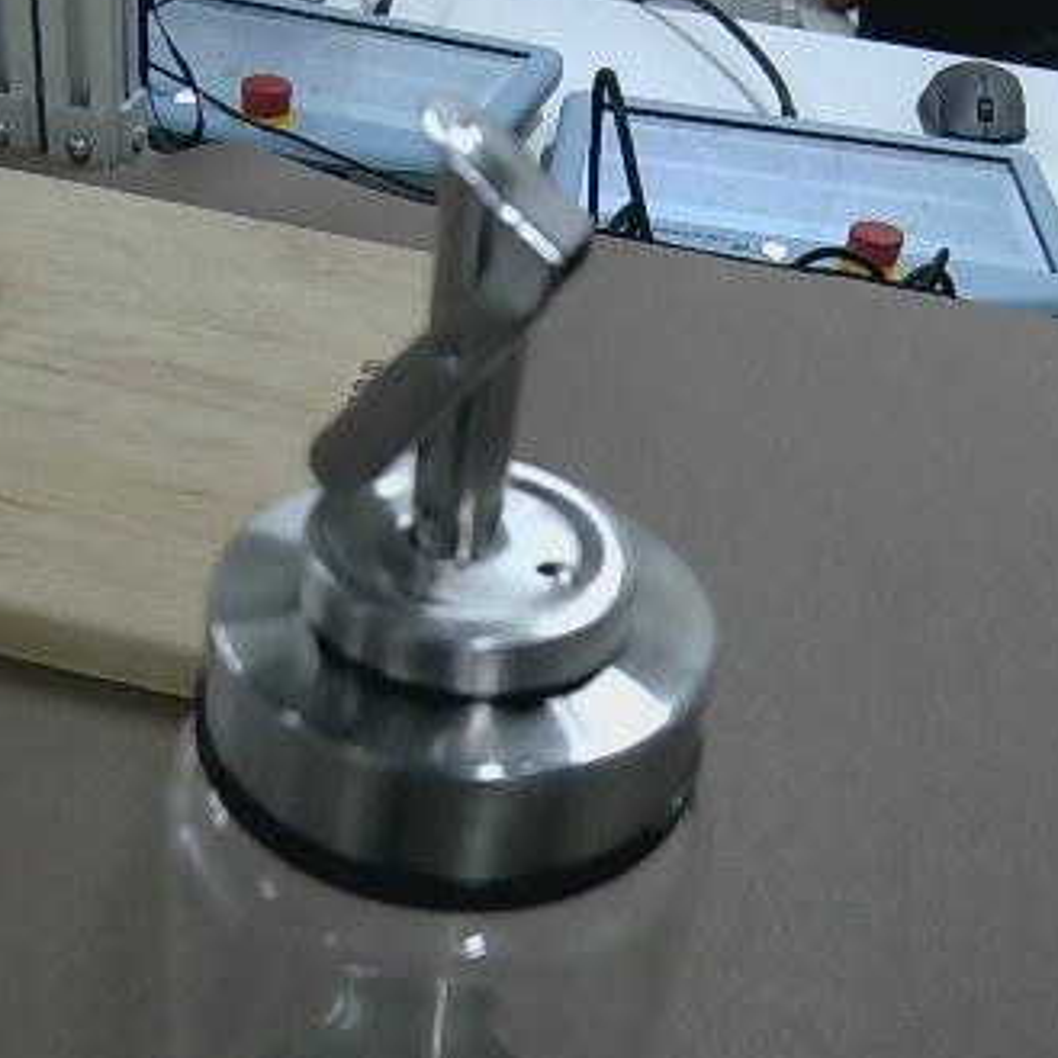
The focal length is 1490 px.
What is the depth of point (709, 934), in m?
0.333
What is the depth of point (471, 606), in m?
0.134
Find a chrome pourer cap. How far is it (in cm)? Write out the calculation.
Location: (455, 670)
Endpoints: (312, 456), (715, 640)
Apparent size = √((715 - 312)² + (640 - 456)²) = 443 px
Real size ≈ 4.3 cm
Depth = focal length · real size / apparent size = 1490 · 4.3 / 443 = 14.5 cm
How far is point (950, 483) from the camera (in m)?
0.490
